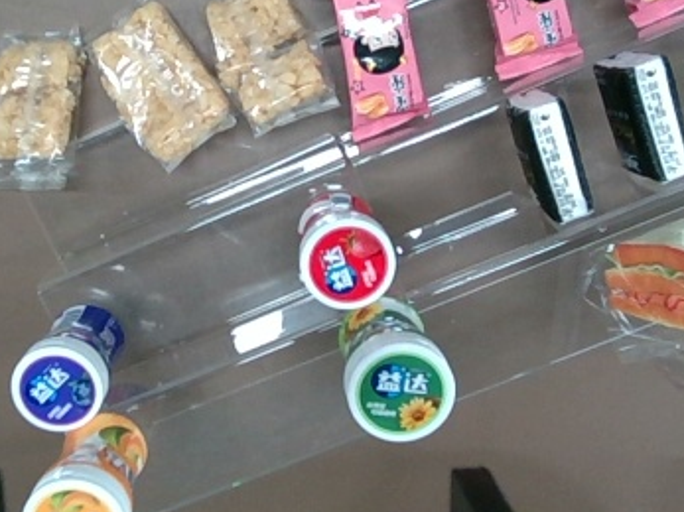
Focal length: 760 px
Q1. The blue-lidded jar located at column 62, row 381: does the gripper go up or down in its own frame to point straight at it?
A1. Down.

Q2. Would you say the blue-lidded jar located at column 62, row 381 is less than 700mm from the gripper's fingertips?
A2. Yes.

